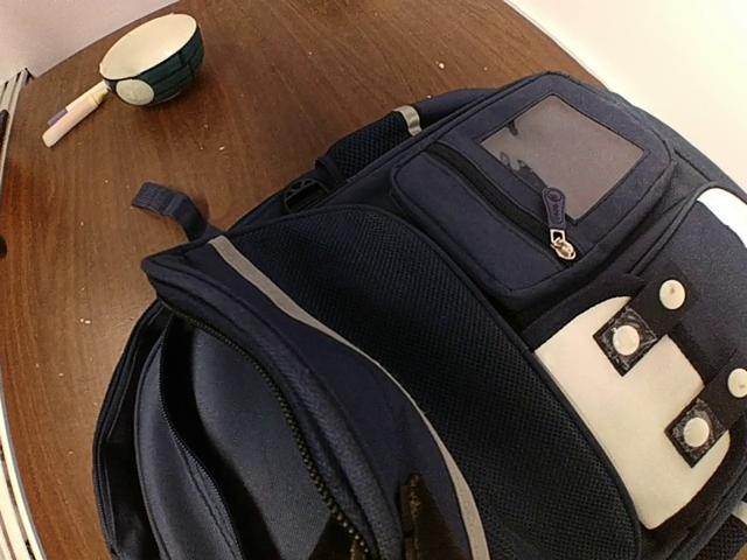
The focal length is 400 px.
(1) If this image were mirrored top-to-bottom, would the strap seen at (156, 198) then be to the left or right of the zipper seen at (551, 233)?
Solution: Left.
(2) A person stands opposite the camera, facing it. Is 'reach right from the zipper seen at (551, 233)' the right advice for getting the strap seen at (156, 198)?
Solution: Yes.
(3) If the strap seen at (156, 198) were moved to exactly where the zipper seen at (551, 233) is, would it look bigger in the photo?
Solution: Yes.
